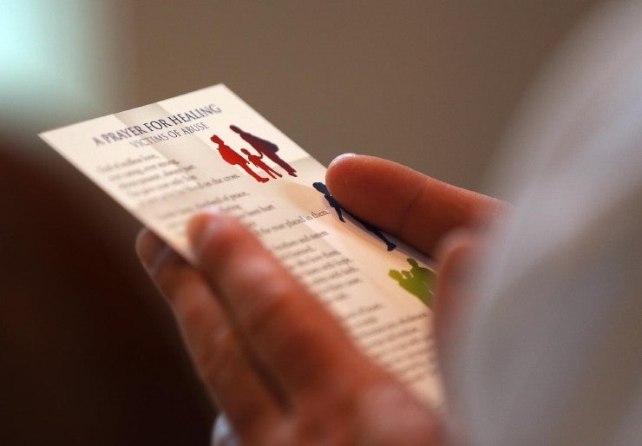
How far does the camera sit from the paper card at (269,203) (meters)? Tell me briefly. Close to 0.413 metres.
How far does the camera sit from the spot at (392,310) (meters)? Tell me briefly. Close to 0.390 metres.
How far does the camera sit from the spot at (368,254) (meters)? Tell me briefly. Close to 0.412 metres.
